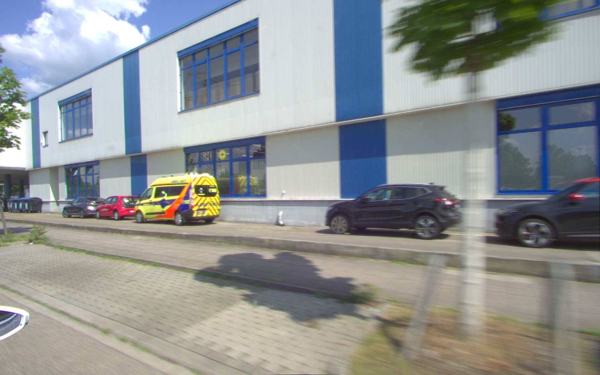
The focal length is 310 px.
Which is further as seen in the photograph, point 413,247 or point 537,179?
point 537,179

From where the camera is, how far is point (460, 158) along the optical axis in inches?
405

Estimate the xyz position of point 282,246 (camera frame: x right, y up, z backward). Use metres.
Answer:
(-0.42, -1.18, -7.06)

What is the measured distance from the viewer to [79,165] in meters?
25.6

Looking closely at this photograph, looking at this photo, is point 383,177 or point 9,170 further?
point 9,170

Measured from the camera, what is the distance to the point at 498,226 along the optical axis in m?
8.19

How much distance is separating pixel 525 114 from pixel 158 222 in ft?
61.1

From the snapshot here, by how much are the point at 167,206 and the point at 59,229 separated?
4213 millimetres

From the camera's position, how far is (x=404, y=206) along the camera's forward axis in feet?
29.8

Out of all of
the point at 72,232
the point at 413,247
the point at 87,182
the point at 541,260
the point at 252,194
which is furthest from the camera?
the point at 87,182

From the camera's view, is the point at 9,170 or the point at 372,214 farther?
the point at 9,170

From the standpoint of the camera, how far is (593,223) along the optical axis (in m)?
6.75

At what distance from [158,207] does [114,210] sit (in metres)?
5.12

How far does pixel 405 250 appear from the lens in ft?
23.6

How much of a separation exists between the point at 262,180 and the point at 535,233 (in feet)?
35.7

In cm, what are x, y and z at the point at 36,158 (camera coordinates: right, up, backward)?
(-2570, 329, -2990)

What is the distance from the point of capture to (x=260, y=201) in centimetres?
1500

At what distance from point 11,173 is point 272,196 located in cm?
3943

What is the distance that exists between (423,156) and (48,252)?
459 inches

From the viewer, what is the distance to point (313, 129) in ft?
43.7

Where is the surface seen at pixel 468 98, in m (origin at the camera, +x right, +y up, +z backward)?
(1.39, 0.75, -2.54)

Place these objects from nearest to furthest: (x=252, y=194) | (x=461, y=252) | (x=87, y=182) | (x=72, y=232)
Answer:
(x=461, y=252) < (x=72, y=232) < (x=252, y=194) < (x=87, y=182)

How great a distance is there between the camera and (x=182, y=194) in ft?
47.5
